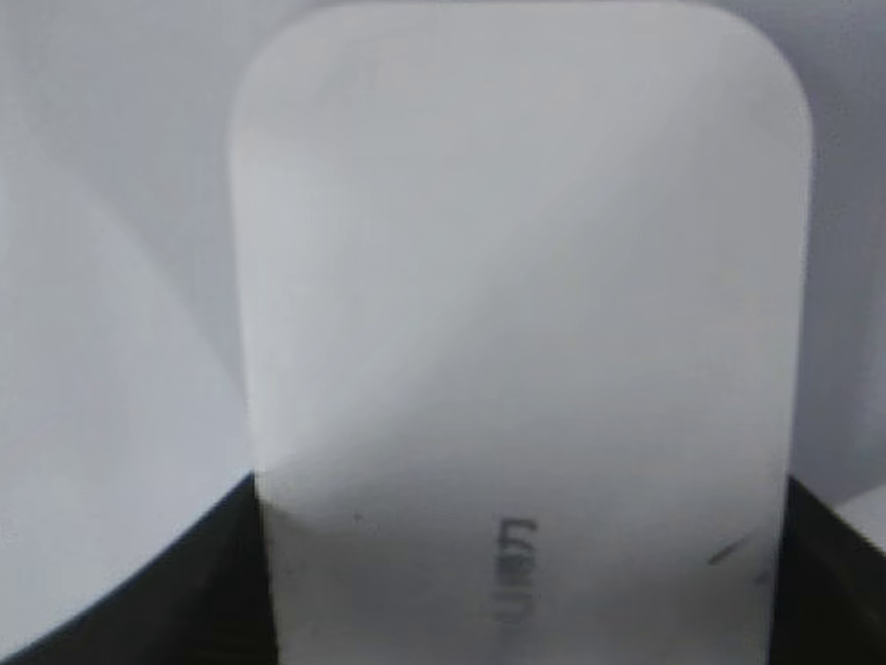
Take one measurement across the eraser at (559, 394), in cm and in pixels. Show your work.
True size: about 6.1 cm
Edges: (248, 394), (792, 394)
Size in pixels = 792 - 248 = 544 px
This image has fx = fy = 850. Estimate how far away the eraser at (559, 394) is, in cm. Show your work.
Depth = focal length * true size / size in pixels = 850 * 6.1 / 544 = 9.5 cm
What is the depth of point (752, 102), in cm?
8.8
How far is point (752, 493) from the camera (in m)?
0.10
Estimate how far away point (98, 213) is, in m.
0.14
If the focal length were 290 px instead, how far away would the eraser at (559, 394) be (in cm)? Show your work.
Depth = focal length * true size / size in pixels = 290 * 6.1 / 544 = 3.3 cm
